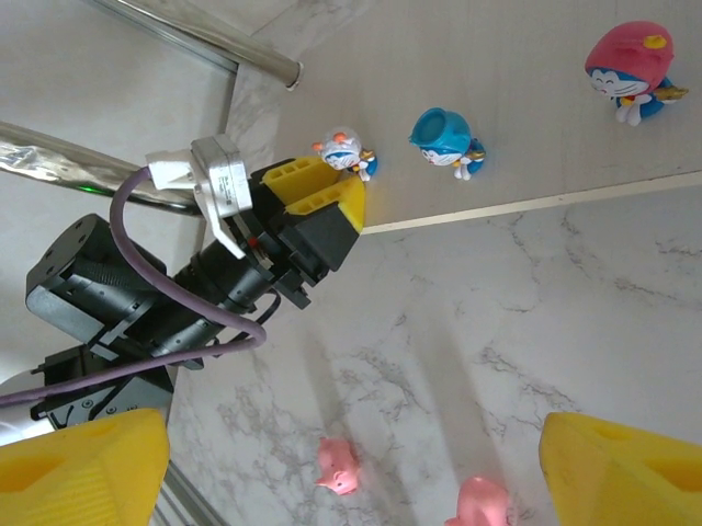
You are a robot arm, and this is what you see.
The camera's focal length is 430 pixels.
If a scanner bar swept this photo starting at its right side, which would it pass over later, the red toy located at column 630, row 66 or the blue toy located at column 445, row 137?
the blue toy
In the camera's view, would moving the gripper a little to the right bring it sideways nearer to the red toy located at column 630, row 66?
yes
